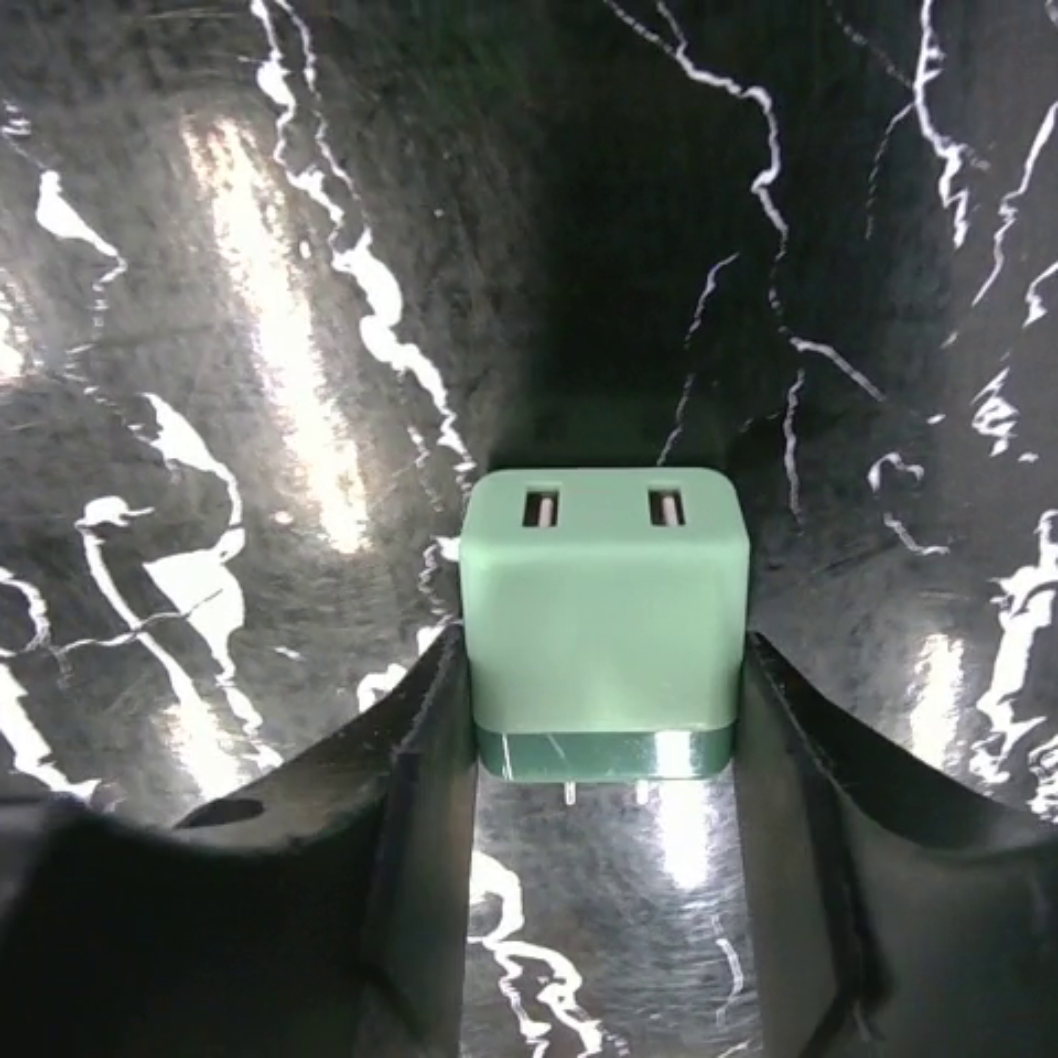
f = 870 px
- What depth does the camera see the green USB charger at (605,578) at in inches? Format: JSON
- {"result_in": 4.5}
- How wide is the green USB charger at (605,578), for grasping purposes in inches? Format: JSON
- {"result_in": 1.5}
